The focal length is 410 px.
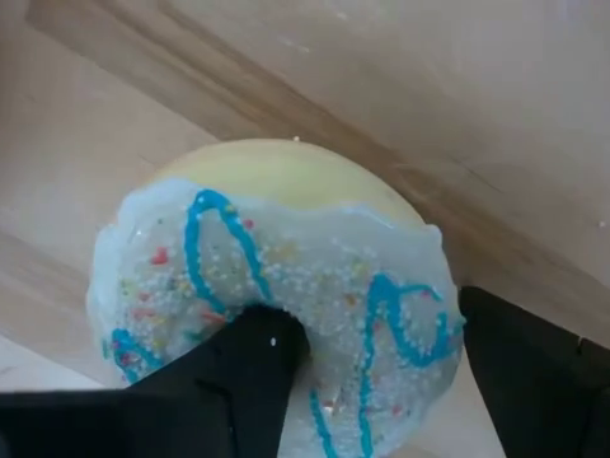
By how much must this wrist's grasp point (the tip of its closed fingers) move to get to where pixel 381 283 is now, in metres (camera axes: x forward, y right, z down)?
(-0.037, -0.007, -0.010)

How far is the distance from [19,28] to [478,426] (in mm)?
154

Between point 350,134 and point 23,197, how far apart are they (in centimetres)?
8.4

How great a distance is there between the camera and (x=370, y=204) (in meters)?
0.071

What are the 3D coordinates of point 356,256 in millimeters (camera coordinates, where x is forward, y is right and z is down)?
(70, 9, 5)

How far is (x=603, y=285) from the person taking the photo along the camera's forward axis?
96 millimetres

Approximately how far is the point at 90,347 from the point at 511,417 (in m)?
0.115

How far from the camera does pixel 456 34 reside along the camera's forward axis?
8.1 centimetres

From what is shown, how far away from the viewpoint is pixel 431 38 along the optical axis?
0.082 metres

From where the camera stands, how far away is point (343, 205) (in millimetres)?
69

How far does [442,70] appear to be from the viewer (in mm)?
84

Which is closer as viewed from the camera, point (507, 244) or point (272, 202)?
point (272, 202)

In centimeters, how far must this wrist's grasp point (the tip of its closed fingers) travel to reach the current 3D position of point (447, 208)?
3.1

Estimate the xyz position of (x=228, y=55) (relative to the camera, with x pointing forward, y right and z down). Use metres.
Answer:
(0.089, -0.016, -0.037)

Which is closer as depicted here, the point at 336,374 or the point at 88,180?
the point at 336,374

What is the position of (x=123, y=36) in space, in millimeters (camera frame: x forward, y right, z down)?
(92, -38, -41)

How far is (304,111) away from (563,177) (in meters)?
0.060

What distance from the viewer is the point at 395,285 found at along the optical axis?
0.233ft

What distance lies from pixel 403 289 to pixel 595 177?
5.5 cm

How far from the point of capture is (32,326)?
0.416 ft

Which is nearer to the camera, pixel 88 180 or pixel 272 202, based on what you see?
pixel 272 202

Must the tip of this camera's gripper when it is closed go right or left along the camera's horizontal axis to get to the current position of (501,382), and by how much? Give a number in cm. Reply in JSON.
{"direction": "right", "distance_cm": 2.0}

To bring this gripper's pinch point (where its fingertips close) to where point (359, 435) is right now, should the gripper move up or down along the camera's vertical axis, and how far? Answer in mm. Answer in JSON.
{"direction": "down", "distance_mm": 23}

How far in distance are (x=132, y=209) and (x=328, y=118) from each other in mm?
44

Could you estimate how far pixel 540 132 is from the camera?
0.085 meters
